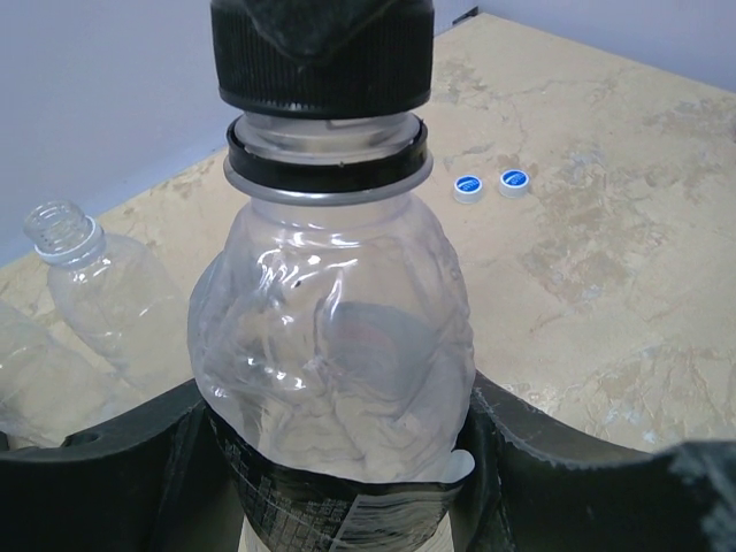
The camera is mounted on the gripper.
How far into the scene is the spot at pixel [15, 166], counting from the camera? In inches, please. I'd say 20.0 inches.
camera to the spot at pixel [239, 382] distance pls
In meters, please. 0.070 meters, roughly.
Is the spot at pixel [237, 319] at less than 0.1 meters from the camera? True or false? true
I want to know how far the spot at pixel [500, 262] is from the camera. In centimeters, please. Somewhere near 42.8 centimeters.
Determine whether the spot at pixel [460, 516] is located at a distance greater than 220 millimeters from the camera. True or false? false
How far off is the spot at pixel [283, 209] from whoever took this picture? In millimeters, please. Somewhere near 66 millimeters.
